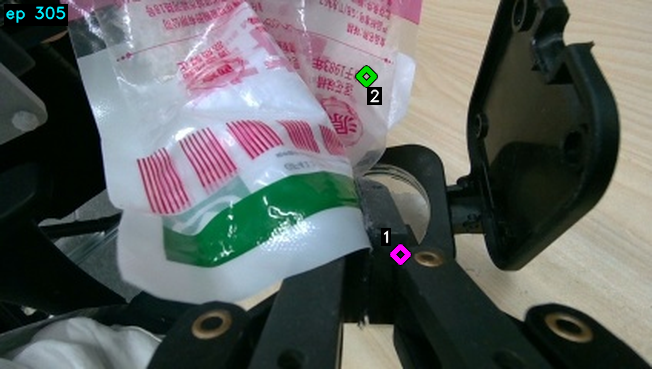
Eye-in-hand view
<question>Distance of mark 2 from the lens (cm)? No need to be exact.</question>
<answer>14 cm</answer>
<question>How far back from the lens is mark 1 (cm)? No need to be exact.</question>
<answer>7 cm</answer>
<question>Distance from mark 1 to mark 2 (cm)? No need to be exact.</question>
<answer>9 cm</answer>
